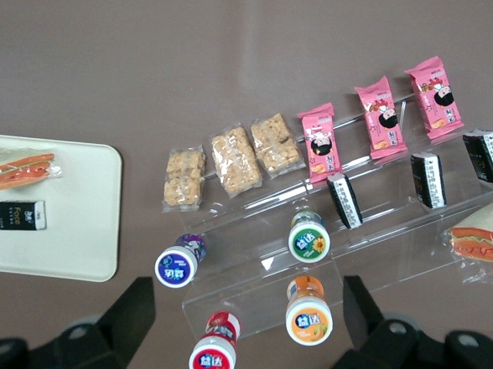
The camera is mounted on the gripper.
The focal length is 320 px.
**What is the forward (approach-axis) distance from the jaw tips to the green gum seen at (308, 237) (cm)?**
27.2 cm

**Exercise: find the lateral displacement from the fingertips to the green gum seen at (308, 237). Report lengths in cm.**
5.8 cm to the right

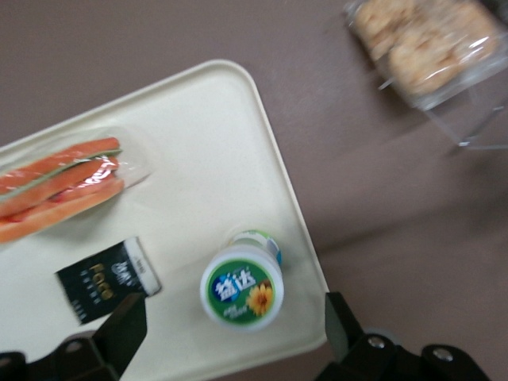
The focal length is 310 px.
**What is the forward (approach-axis) distance from the jaw tips to the green gum seen at (242, 286) (cm)?**
2.6 cm

